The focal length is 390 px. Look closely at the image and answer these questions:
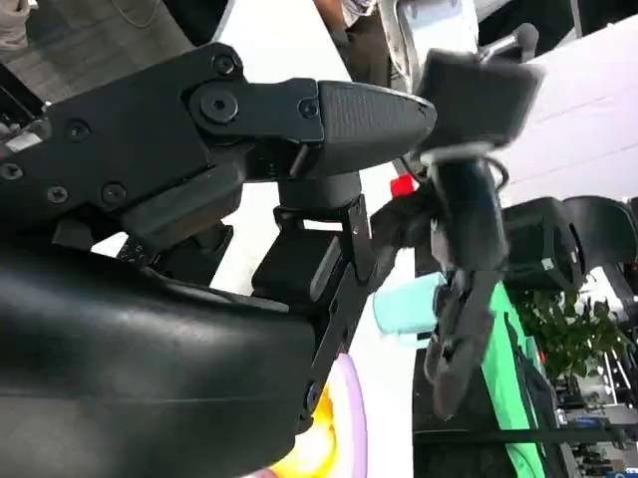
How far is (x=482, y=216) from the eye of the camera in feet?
0.740
